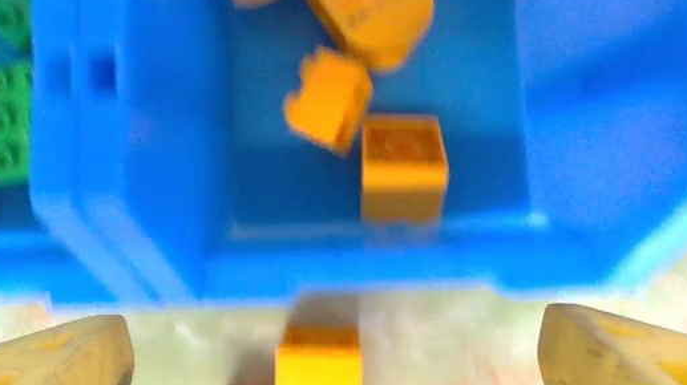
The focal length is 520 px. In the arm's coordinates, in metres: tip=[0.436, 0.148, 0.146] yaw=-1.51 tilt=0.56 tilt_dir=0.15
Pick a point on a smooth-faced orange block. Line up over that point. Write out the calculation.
Smooth-faced orange block: at (405, 163)
Going straight down, the gripper lands at: (347, 273)
Error right in the image ≈ 0.022 m
Error up in the image ≈ 0.037 m
Image right, in the arm's axes = (cos(yaw), sin(yaw)) = (cos(-1.51), sin(-1.51)) = (0.061, -0.998)
Image up, in the arm's axes = (-sin(yaw), cos(yaw)) = (0.998, 0.061)
Move = error right · image right + error up · image up = 0.022 · (0.061, -0.998) + 0.037 · (0.998, 0.061) = (0.038, -0.020) m
Target = tip + move = (0.436, 0.148) + (0.038, -0.020) = (0.474, 0.128) m
Length of the move = √(0.038² + (-0.020)²) = 0.043 m
Lined up before moving (within 0.02 m)? 0.043 ≥ 0.02, so no
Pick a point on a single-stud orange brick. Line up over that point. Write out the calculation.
Single-stud orange brick: at (326, 110)
Going straight down, the gripper lands at: (347, 273)
Error right in the image ≈ -0.008 m
Error up in the image ≈ 0.058 m
Image right, in the arm's axes = (cos(yaw), sin(yaw)) = (cos(-1.51), sin(-1.51)) = (0.061, -0.998)
Image up, in the arm's axes = (-sin(yaw), cos(yaw)) = (0.998, 0.061)
Move = error right · image right + error up · image up = -0.008 · (0.061, -0.998) + 0.058 · (0.998, 0.061) = (0.057, 0.012) m
Target = tip + move = (0.436, 0.148) + (0.057, 0.012) = (0.493, 0.160) m
Length of the move = √(0.057² + 0.012²) = 0.058 m
Lined up before moving (within 0.02 m)? 0.058 ≥ 0.02, so no
